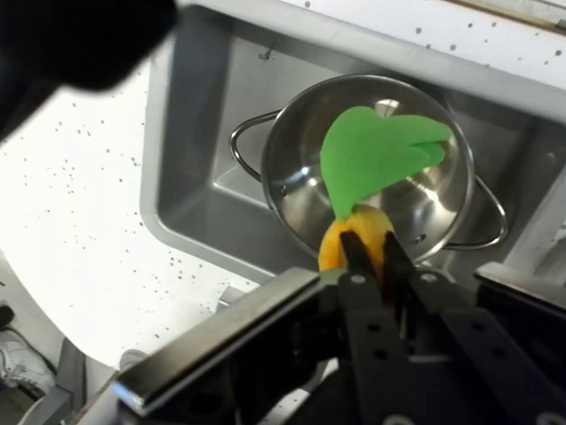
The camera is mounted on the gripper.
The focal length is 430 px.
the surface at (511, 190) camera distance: 248 mm
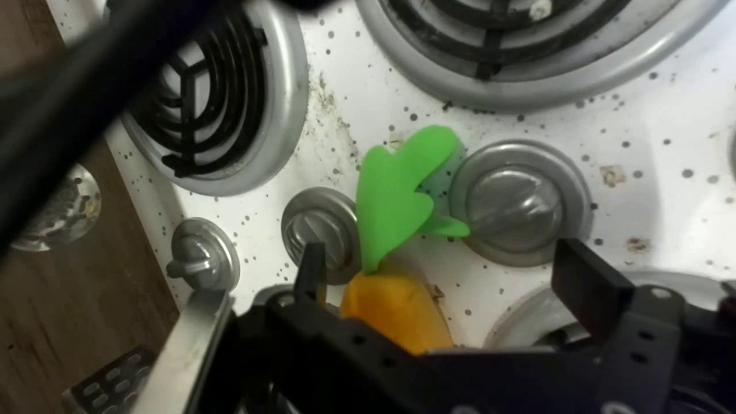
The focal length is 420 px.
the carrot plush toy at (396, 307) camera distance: 173 mm
